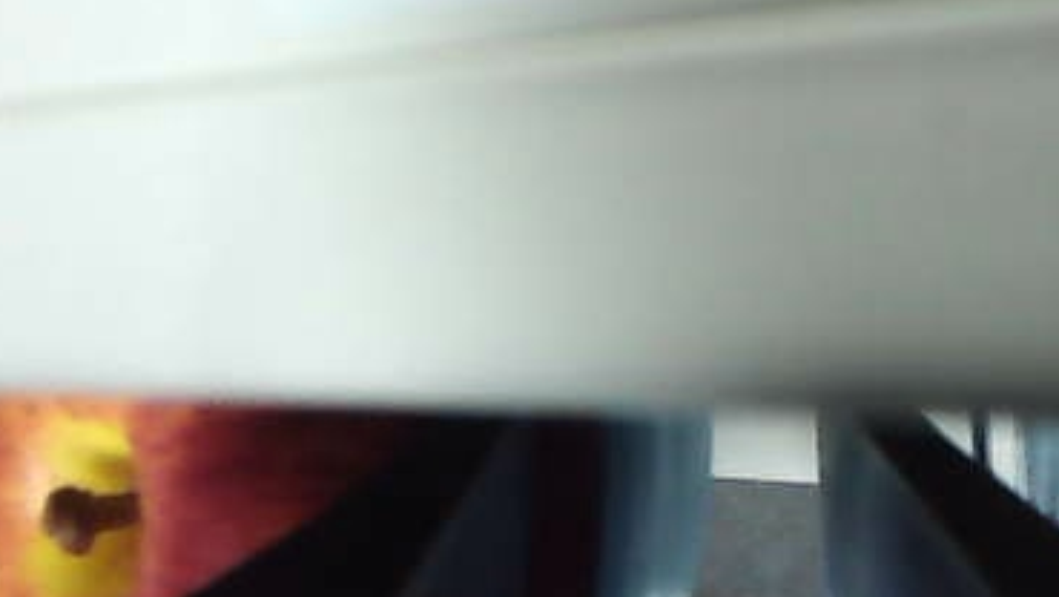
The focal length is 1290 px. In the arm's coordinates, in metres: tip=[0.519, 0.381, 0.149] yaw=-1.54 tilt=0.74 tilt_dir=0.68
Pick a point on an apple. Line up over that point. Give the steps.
Apple: at (99, 512)
Spot straight below the gripper: (690, 397)
Gap right in the image: about -0.069 m
Gap up in the image: about -0.014 m
Image right, in the arm's axes = (cos(yaw), sin(yaw)) = (cos(-1.54), sin(-1.54)) = (0.031, -1.000)
Image up, in the arm's axes = (-sin(yaw), cos(yaw)) = (1.000, 0.031)
Move = gap right * image right + gap up * image up = -0.069 * (0.031, -1.000) + (-0.014) * (1.000, 0.031) = (-0.016, 0.069) m
New position = tip + move = (0.519, 0.381) + (-0.016, 0.069) = (0.503, 0.450) m
Length of the move = sqrt((-0.016)^2 + 0.069^2) = 0.071 m
Lined up before the move (within 0.02 m)? 0.071 >= 0.02, so no
